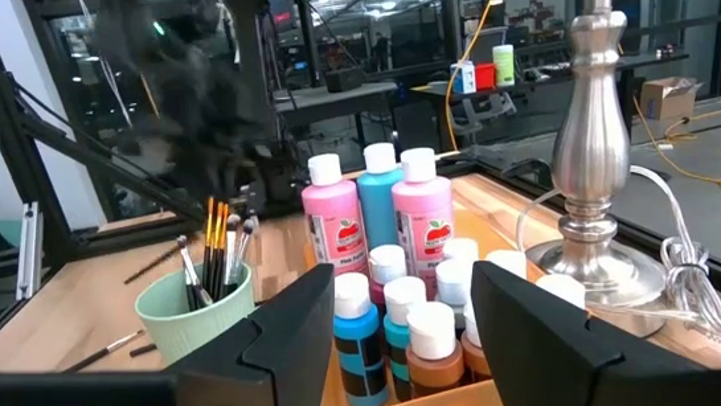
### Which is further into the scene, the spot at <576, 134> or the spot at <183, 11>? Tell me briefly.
I think the spot at <183, 11>.

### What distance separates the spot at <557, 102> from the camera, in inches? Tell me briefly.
Around 142.6in.

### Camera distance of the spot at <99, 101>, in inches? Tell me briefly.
135.5in or so.

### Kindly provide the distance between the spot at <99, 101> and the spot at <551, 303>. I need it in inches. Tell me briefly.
159.8in

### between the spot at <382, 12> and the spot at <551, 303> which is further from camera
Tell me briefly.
Farther: the spot at <382, 12>

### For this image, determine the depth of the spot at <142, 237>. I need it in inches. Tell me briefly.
That's 29.1in.

